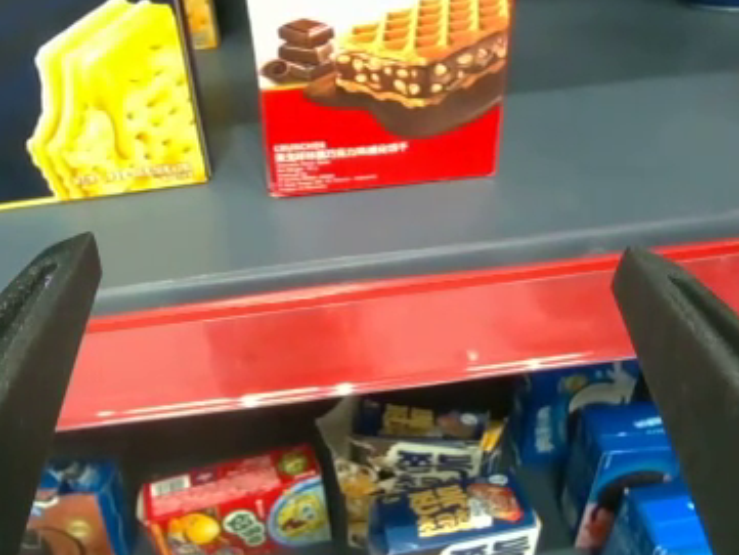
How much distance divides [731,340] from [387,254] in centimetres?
16.0

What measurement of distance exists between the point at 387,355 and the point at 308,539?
1.395ft

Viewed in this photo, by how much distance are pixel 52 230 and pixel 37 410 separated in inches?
8.37

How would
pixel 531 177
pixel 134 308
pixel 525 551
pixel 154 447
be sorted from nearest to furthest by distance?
pixel 134 308, pixel 531 177, pixel 525 551, pixel 154 447

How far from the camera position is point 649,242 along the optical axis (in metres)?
0.27

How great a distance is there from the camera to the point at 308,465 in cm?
58.6

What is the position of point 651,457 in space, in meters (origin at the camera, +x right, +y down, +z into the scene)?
(0.226, 0.145, 0.558)

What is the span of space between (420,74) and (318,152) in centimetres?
5.1

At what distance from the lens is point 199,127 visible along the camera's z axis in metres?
0.29

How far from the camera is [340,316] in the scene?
24.8cm

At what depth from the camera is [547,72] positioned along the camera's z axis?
39.8 centimetres

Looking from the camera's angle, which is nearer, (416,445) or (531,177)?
(531,177)

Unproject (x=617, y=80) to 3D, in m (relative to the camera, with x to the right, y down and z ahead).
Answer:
(0.134, -0.107, 0.385)

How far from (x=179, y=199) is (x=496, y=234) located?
0.457 feet

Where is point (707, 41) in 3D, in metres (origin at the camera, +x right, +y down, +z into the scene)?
(0.201, -0.140, 0.426)

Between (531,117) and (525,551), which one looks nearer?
(531,117)

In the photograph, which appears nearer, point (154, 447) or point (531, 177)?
point (531, 177)

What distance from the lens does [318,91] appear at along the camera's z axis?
0.26 metres

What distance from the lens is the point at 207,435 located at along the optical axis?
60.8 centimetres

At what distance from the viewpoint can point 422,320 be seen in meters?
0.25

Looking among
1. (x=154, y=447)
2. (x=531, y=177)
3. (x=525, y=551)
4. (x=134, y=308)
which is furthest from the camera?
(x=154, y=447)

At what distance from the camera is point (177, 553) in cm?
58.7

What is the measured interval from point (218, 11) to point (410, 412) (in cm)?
33.3
